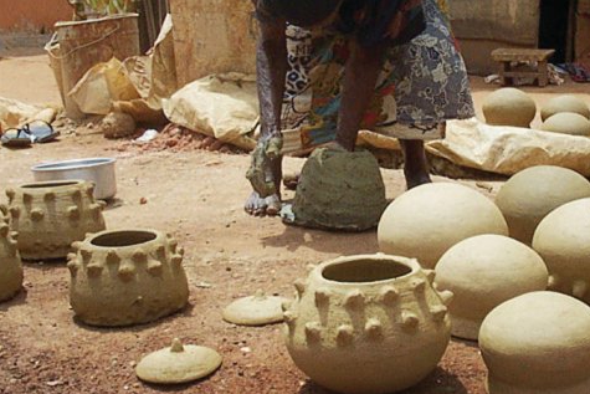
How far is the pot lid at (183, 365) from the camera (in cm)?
249.0
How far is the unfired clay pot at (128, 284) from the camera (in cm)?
284.2
